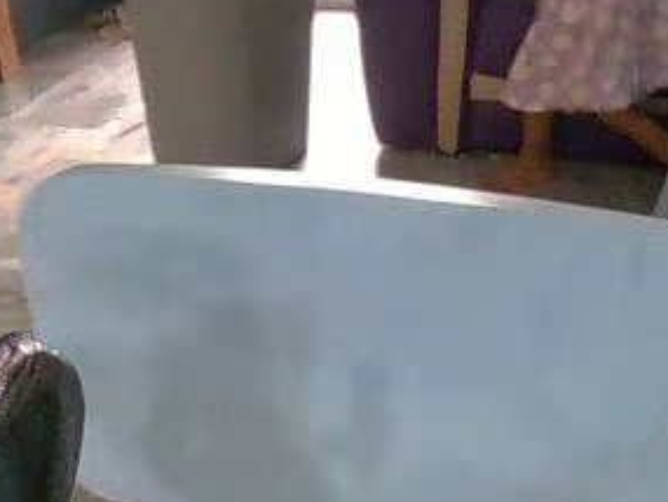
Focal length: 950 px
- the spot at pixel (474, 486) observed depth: 16.8 inches.
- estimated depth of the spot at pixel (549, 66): 61.9 inches.
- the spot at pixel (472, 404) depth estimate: 16.4 inches.
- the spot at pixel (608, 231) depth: 15.3 inches.
